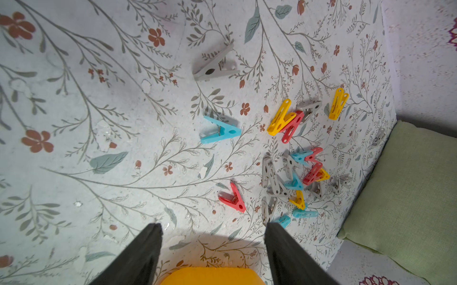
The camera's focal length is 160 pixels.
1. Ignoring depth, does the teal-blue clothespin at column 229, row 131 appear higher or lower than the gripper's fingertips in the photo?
The teal-blue clothespin at column 229, row 131 is higher in the photo.
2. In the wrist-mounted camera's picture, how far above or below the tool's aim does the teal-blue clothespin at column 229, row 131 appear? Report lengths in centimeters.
Estimate: 0.9 centimetres up.
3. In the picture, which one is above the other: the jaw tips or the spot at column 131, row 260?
In the picture, the jaw tips are above the spot at column 131, row 260.
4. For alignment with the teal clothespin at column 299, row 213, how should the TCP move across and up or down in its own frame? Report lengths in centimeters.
Shift 17.9 centimetres to the right and 20.0 centimetres down.
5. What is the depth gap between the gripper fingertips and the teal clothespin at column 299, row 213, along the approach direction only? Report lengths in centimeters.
Something like 18.2 centimetres.
